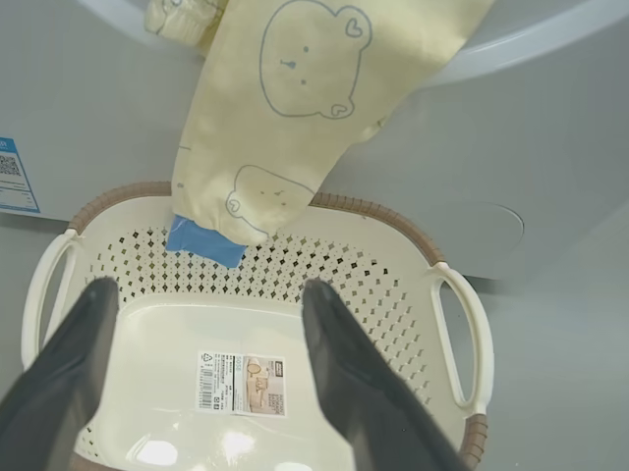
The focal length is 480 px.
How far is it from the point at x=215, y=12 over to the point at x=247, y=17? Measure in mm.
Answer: 21
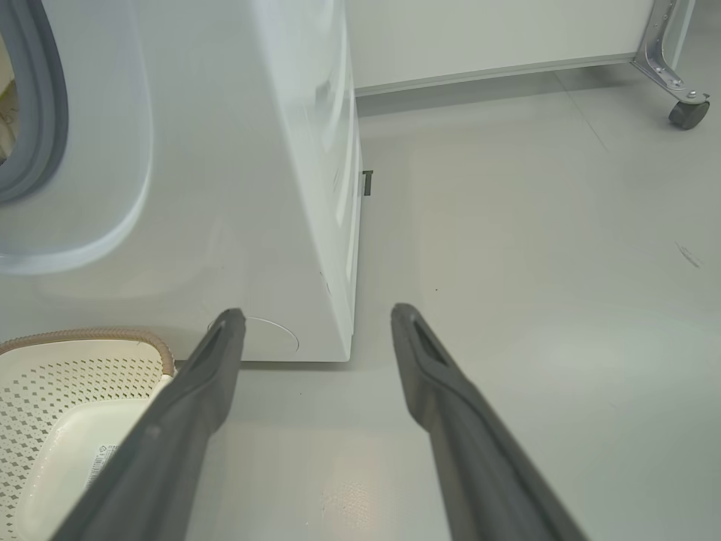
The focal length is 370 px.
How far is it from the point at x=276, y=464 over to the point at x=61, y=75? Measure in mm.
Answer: 419
